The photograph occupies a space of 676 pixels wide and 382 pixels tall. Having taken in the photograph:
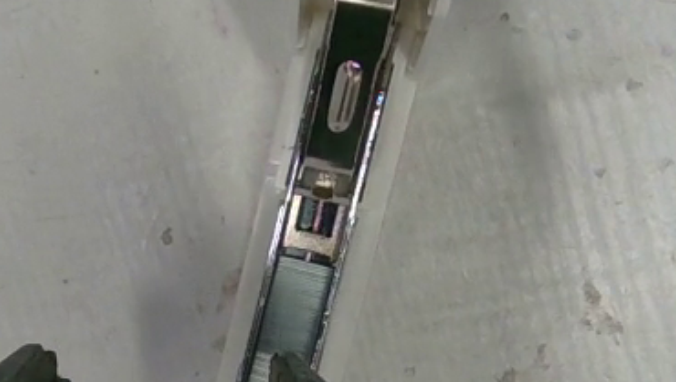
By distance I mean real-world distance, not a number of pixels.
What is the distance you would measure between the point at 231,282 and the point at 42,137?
62 mm

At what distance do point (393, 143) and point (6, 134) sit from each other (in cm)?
10.0

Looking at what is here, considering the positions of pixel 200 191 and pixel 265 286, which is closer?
pixel 265 286

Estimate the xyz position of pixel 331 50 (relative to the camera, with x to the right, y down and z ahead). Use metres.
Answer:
(-0.002, -0.027, 0.158)

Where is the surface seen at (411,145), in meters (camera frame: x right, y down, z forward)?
(0.017, -0.011, 0.200)

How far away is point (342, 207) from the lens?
170 mm

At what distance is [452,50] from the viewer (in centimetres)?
20.0

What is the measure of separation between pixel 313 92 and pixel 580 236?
7.7 cm

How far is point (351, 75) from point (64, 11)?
86 millimetres

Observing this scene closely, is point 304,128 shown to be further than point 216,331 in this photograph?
No

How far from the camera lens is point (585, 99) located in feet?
0.66

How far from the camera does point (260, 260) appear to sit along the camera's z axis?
194 mm

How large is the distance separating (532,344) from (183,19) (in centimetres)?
11.7

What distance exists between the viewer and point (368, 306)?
200mm

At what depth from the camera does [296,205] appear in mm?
171

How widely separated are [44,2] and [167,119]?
0.04m

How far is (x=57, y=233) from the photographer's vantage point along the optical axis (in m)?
0.20

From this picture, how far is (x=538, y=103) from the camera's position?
20.0 cm

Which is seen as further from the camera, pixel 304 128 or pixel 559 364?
pixel 559 364

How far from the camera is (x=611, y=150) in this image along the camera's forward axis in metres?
0.20

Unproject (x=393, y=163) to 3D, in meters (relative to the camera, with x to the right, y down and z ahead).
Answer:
(0.012, -0.006, 0.189)
